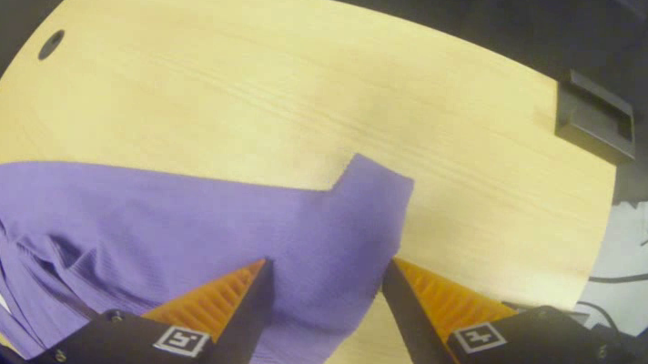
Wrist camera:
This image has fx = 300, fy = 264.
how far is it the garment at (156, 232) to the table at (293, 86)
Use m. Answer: 0.125 metres.
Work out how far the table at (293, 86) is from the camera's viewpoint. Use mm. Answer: 158 millimetres.
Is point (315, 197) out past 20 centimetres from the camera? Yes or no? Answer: No.
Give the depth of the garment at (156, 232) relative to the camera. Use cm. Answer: 14.7 centimetres.
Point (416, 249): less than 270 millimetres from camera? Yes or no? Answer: Yes.
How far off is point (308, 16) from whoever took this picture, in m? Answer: 0.167 metres.
